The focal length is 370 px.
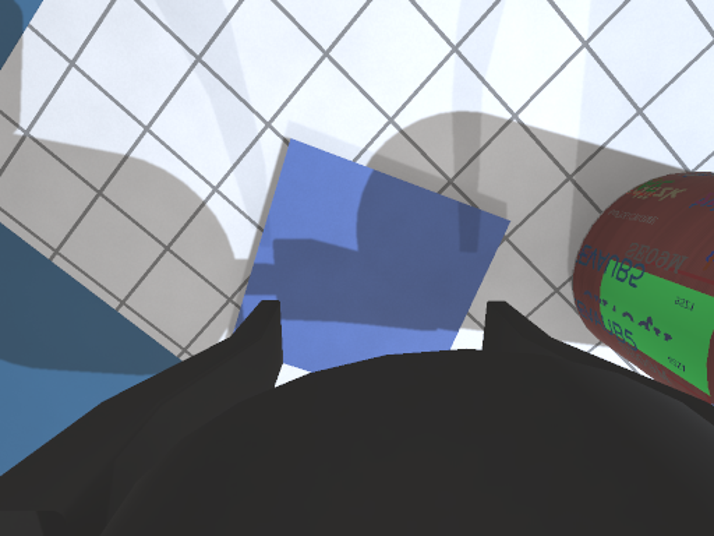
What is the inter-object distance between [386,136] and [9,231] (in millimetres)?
153

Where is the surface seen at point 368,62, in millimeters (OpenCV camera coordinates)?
(4, -72, 130)

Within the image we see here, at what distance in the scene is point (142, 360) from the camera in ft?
0.529

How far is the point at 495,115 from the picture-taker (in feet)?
0.439

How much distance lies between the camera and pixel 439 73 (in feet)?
0.428

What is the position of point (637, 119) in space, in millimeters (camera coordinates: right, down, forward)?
(102, -54, 134)

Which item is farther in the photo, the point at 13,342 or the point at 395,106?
the point at 13,342

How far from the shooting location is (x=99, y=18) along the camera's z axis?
12.7 centimetres

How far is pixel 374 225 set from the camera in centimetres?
14.1

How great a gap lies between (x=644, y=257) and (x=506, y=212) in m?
0.047

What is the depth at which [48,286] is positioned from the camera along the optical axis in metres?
0.153

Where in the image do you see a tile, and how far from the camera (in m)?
(366, 261), 0.144 m

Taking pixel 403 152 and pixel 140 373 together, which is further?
pixel 140 373

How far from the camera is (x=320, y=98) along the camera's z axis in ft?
0.436

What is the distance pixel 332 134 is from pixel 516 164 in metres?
0.070

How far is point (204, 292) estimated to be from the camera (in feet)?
0.500

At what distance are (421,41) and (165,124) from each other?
0.097m
